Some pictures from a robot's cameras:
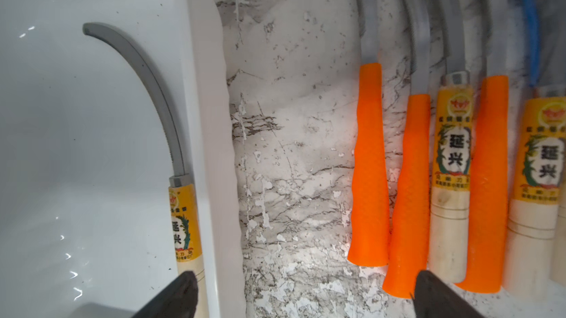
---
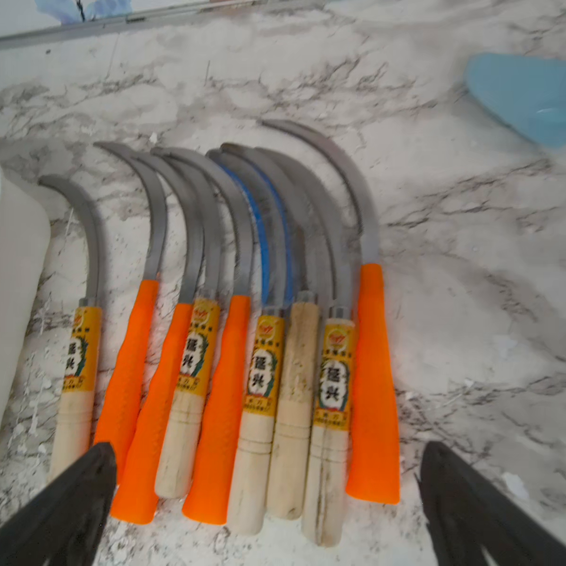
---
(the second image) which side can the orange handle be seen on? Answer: Left.
